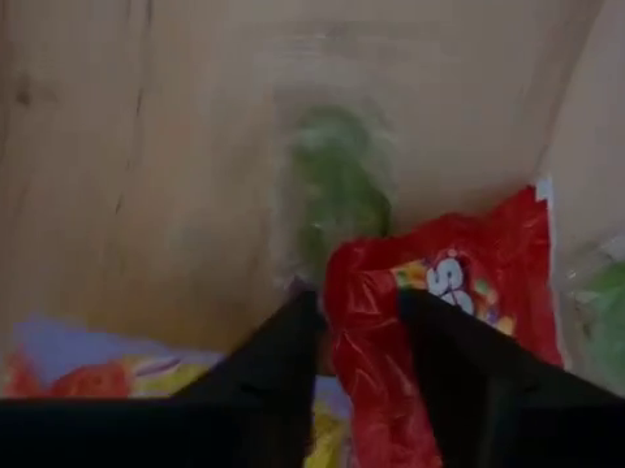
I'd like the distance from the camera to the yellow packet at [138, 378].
9.0 centimeters.
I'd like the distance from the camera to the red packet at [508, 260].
10.5 centimeters.
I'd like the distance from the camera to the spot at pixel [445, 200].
11.5 centimeters.
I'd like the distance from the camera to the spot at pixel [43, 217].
10.0 centimeters.
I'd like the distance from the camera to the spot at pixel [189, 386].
6.2 centimeters.
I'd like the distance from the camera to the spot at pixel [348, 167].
10.8 centimeters.
